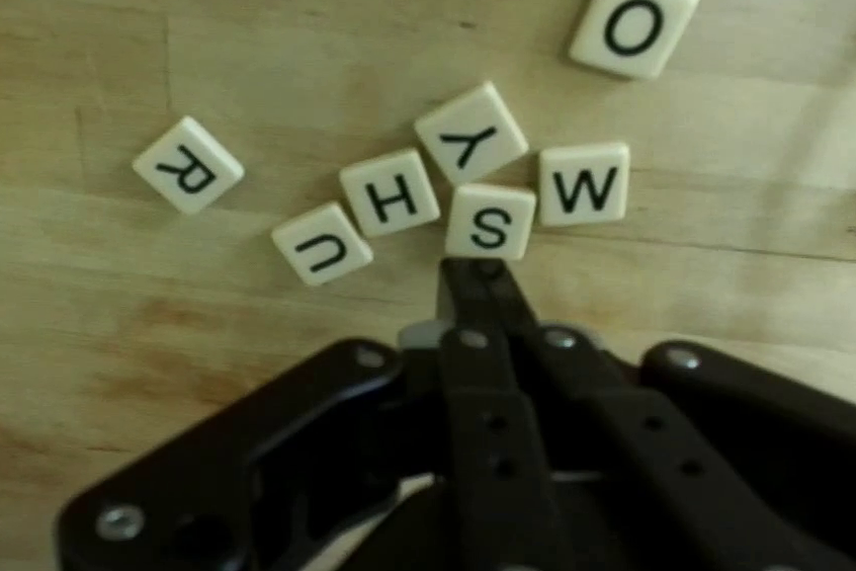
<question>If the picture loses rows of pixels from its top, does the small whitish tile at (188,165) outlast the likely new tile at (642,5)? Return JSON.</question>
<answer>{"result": "yes"}</answer>
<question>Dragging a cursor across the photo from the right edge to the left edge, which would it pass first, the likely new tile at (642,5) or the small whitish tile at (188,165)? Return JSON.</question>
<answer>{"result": "the likely new tile"}</answer>
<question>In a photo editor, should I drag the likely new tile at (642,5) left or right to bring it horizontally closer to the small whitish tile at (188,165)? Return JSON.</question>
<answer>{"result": "left"}</answer>
